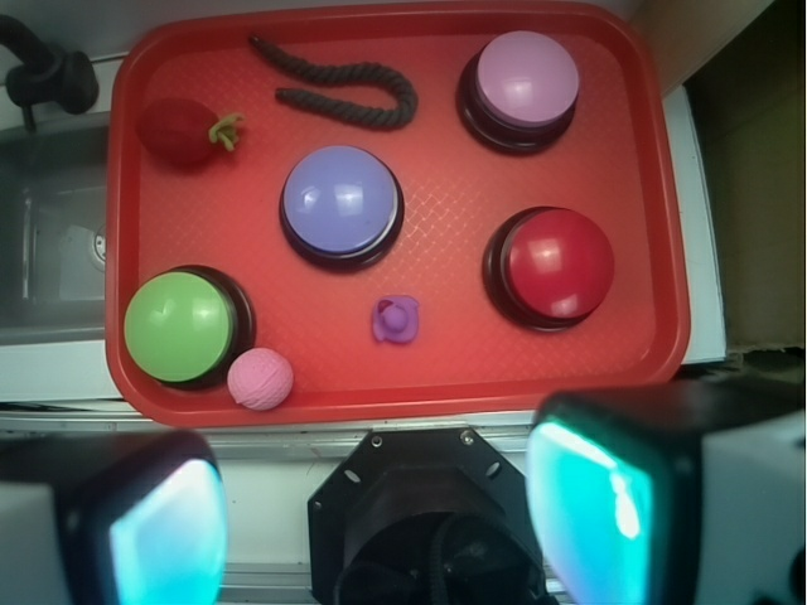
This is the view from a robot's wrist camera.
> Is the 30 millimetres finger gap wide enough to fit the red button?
no
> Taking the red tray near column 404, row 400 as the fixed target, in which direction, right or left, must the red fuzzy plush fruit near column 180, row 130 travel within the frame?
right
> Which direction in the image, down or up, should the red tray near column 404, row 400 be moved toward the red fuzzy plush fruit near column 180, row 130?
up
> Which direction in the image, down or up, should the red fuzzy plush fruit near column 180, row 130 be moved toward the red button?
down
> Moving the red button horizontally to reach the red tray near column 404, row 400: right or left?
left
